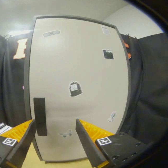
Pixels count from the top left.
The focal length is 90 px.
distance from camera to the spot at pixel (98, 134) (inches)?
3.6
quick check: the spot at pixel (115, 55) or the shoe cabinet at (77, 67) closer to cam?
shoe cabinet at (77, 67)
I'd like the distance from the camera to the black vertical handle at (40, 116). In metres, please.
0.183
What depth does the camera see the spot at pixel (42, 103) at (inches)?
7.3
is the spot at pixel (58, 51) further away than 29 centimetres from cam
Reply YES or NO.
NO.
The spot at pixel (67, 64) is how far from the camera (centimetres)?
21.7
